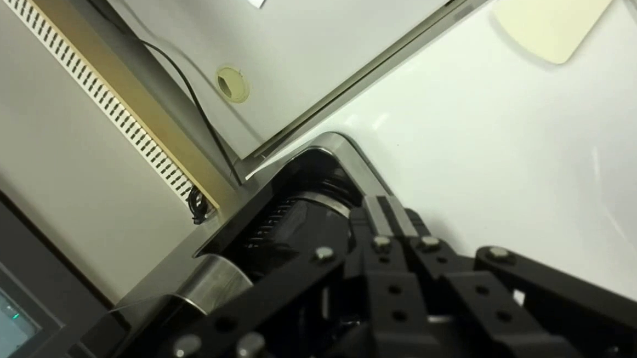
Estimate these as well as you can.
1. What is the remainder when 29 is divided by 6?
The remainder is 5.
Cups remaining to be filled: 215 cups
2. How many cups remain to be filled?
215 cups
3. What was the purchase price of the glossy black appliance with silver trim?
The price of the appliance cannot be determined from the photo.
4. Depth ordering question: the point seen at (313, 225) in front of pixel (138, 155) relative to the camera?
yes
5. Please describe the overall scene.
The view is tilted and shows a glossy black appliance with silver trim beside a smooth white surface. A dark cable runs near a pale panel with a round cream-coloured fitting, and a long perforated strip lies along the upper left. The black parts of a gripper extend across the lower part of the view.
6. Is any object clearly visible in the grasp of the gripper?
No, none is clearly visible.
